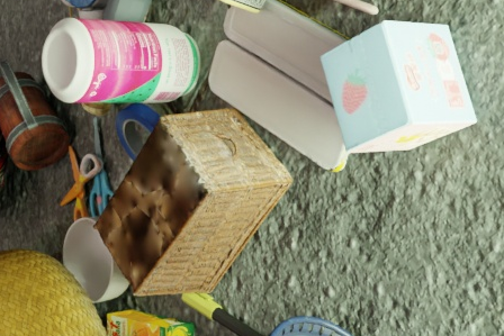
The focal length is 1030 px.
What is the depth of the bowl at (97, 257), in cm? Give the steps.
Edge pixels: (73, 221), (115, 298)
Real size ~ 10.9 cm
Apparent size = sqrt((115 - 73)**2 + (298 - 221)**2) = 88 px
Depth = focal length * real size / apparent size = 1030 * 10.9 / 88 = 127.6 cm
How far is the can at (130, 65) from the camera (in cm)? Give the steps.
Edge pixels: (41, 60), (200, 60)
Real size ~ 17.3 cm
Apparent size = 200 - 41 = 159 px
Depth = focal length * real size / apparent size = 1030 * 17.3 / 159 = 112.1 cm
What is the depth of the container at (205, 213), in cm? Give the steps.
Edge pixels: (249, 123), (129, 284)
Real size ~ 21.4 cm
Apparent size = sqrt((249 - 129)**2 + (284 - 123)**2) = 201 px
Depth = focal length * real size / apparent size = 1030 * 21.4 / 201 = 109.7 cm
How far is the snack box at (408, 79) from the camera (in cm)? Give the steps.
Edge pixels: (332, 105), (461, 65)
Real size ~ 11.7 cm
Apparent size = sqrt((461 - 332)**2 + (105 - 65)**2) = 135 px
Depth = focal length * real size / apparent size = 1030 * 11.7 / 135 = 89.3 cm
